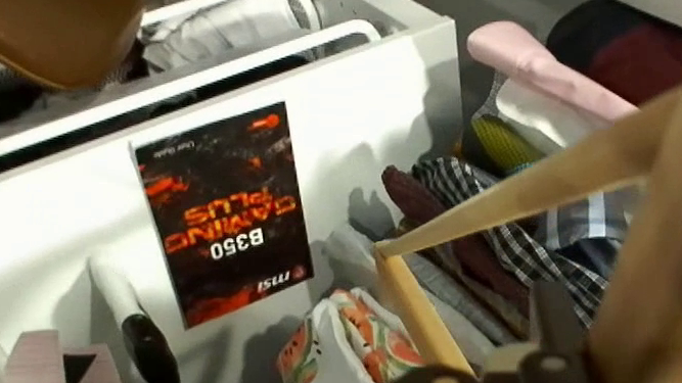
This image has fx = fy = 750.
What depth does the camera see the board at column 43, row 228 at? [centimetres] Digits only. 69.8
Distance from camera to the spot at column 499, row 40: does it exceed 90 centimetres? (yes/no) no
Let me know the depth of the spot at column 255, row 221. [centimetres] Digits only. 77.8
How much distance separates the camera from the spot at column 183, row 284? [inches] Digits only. 30.9
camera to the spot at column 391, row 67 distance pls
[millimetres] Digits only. 759
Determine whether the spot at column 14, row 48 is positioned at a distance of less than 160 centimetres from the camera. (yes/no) yes
